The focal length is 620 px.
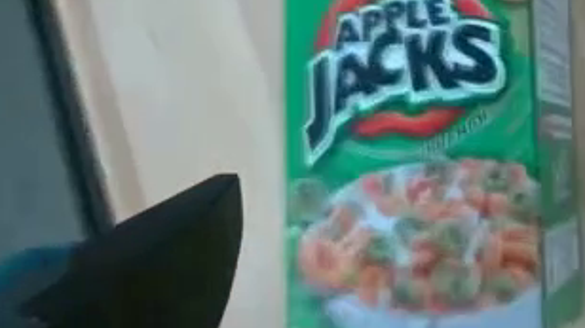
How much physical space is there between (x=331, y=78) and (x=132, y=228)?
90mm

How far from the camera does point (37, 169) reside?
31.8 cm

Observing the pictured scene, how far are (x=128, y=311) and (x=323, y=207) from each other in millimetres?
96

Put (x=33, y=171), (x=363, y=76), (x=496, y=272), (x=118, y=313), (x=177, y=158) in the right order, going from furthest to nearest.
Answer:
(x=33, y=171) > (x=177, y=158) > (x=363, y=76) > (x=496, y=272) > (x=118, y=313)

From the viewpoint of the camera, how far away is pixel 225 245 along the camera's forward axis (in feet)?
0.330

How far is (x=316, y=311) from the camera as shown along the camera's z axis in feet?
0.551

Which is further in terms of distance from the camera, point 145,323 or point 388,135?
point 388,135

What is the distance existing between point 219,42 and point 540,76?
0.146m

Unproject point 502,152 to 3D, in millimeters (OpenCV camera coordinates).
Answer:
(49, -2, 137)

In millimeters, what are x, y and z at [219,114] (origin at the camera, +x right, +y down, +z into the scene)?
(-28, -20, 251)

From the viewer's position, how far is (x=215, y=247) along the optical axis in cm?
9.7

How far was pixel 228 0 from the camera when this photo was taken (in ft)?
0.812

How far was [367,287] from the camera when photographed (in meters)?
0.158

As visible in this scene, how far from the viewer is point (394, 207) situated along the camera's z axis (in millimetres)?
153

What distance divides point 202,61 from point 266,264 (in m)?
0.086

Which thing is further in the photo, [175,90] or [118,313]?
[175,90]

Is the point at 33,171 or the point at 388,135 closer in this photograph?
the point at 388,135

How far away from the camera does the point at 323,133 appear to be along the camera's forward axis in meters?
0.167

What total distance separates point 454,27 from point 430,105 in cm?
2.0

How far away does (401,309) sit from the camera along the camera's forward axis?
0.500 feet

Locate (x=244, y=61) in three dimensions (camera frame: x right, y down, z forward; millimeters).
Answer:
(-18, -40, 243)

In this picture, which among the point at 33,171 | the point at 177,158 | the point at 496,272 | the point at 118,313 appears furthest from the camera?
the point at 33,171

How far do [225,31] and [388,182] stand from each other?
0.122 meters
